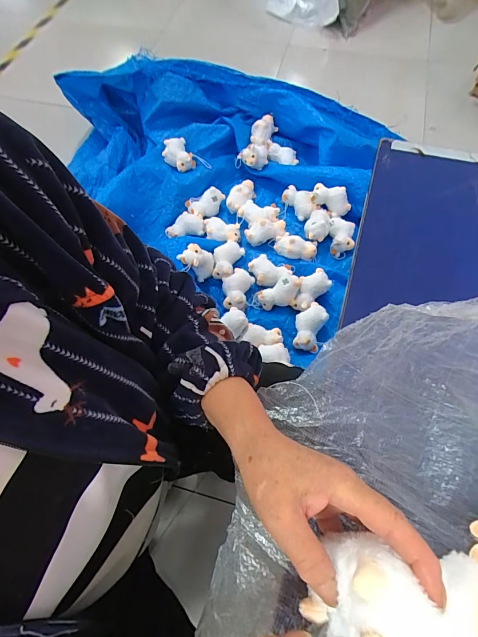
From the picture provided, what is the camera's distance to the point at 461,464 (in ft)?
0.912

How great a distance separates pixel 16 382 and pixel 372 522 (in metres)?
0.222

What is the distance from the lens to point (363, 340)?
0.297 meters

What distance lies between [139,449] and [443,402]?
26.2 centimetres

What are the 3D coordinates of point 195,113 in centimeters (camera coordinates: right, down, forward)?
(-13.4, -62.9, 104.3)

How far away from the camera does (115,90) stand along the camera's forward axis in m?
1.141

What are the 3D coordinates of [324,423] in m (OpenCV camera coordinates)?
(0.076, 0.093, 0.301)

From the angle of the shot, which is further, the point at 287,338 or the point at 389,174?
the point at 287,338

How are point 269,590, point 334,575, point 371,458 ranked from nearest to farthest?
point 334,575 → point 269,590 → point 371,458

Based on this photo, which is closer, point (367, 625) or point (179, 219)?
point (367, 625)

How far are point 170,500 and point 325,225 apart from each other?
2.656 feet

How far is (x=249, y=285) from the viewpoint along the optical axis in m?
0.919

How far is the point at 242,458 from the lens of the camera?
246 millimetres

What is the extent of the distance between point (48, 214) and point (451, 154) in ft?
1.543

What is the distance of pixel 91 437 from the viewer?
0.223 metres

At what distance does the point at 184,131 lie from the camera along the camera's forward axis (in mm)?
1045

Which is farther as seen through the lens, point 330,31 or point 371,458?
point 330,31

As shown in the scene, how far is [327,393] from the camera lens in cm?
31.2

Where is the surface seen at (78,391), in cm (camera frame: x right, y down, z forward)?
(-10.4, 4.7, 21.9)

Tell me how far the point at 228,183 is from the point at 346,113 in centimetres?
45.2

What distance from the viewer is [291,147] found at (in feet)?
3.679

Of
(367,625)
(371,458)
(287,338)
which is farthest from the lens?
(287,338)

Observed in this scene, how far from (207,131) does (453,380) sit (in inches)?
40.56
